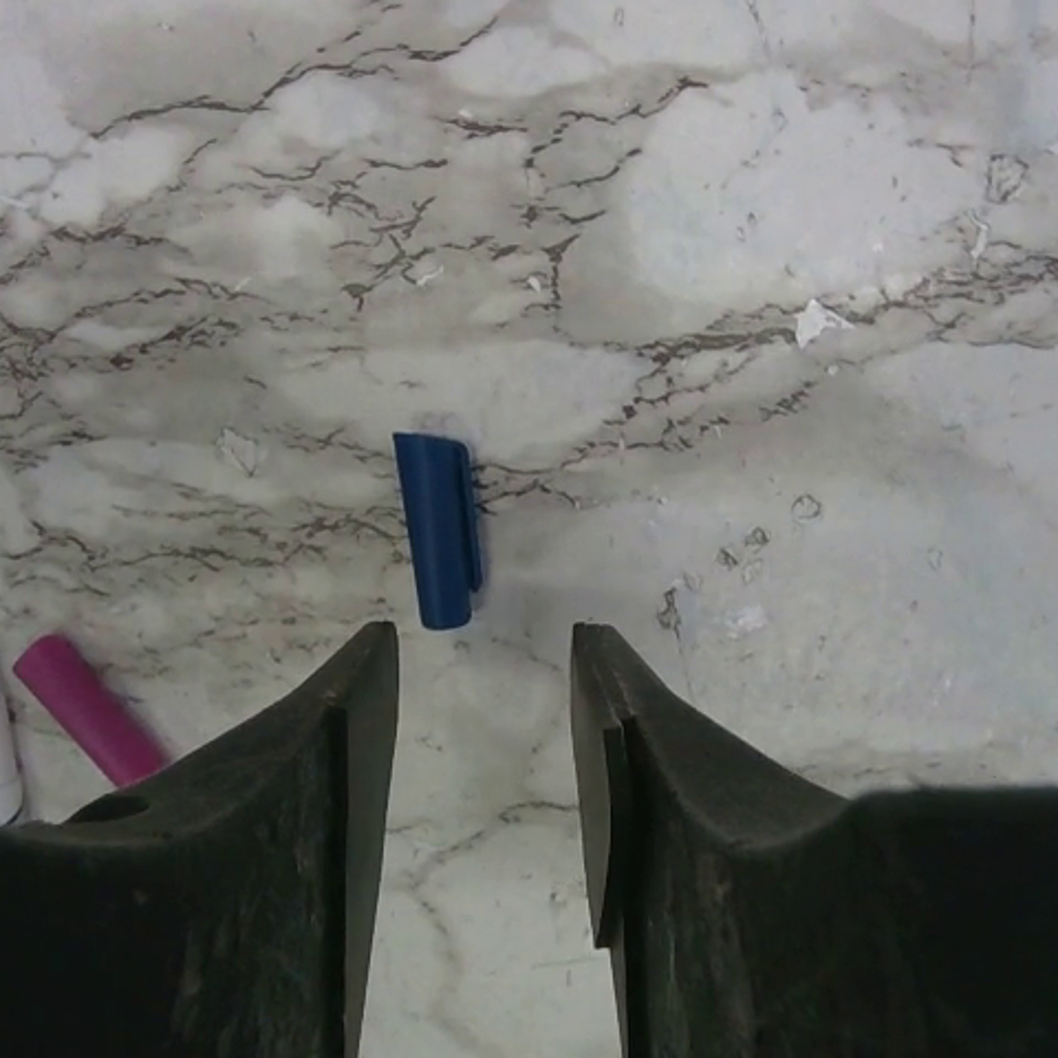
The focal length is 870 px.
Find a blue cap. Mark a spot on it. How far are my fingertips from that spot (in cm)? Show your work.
Where the fingertips would meet: at (484, 640), depth ≈ 14.9 cm
Blue cap: at (439, 525), depth ≈ 17.7 cm
Forward = object depth - fingertip depth = 17.7 - 14.9 = 2.8 cm
Right of the fingertips ≈ -1.0 cm
Down from the fingertips ≈ -2.0 cm
Total distance = √(forward² + right² + down²) = √(2.8² + (-1.0)² + (-2.0)²) = 3.6 cm
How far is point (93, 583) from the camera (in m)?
0.20
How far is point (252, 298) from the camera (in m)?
0.18
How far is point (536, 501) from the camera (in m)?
0.18
